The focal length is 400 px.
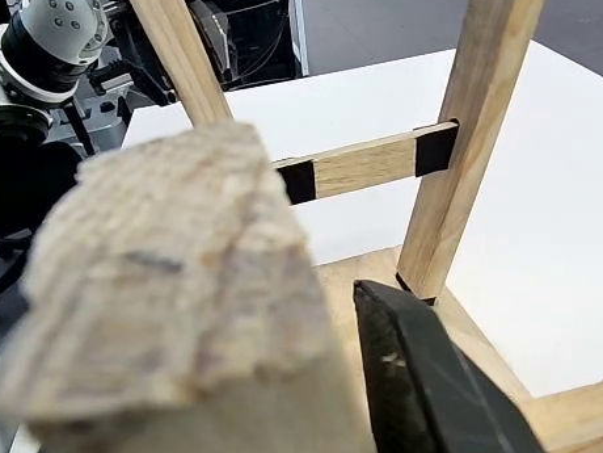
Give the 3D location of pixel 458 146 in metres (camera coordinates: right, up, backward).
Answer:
(0.090, 0.045, -0.237)

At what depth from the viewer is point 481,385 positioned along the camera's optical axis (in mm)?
58

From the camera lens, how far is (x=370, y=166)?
0.227 m

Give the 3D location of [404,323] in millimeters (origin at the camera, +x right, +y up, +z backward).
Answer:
(17, -16, -66)

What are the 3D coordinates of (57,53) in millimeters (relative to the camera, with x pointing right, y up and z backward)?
(-201, 141, -341)

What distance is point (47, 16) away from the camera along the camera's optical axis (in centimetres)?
32.7

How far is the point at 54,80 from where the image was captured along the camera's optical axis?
1.167 feet

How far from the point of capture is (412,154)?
0.759 ft

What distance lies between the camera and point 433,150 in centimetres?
23.5

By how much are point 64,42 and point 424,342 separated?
384 mm

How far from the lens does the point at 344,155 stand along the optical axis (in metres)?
0.220

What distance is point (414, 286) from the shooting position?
0.316 m

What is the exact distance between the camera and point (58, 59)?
0.345m
